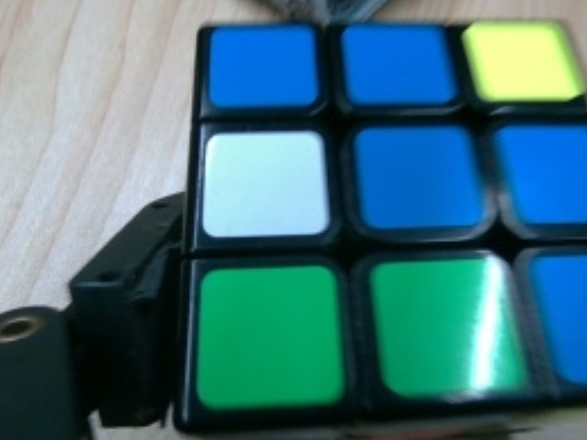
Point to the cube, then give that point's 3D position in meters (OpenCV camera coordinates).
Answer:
(389, 190), at (0.014, -0.004, 0.070)

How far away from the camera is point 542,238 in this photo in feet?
0.212

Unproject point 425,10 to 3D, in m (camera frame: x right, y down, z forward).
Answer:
(0.043, -0.068, 0.157)

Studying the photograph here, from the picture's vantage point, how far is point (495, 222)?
0.219ft

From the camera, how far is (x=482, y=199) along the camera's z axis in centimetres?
6.8

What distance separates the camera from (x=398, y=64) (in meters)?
0.080

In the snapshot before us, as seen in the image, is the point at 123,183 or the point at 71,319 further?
the point at 123,183

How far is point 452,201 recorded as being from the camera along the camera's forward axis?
0.068 meters

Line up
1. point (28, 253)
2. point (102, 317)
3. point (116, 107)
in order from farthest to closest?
point (116, 107)
point (28, 253)
point (102, 317)

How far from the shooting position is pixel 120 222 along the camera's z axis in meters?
0.122

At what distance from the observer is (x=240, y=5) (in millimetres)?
158

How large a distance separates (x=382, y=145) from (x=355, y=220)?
0.044ft

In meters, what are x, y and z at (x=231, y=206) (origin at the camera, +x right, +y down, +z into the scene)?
(-0.009, -0.002, 0.070)

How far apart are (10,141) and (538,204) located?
12.8 cm

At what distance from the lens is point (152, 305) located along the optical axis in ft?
0.224

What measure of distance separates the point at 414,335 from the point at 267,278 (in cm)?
2.0

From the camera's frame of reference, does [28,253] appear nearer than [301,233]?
No
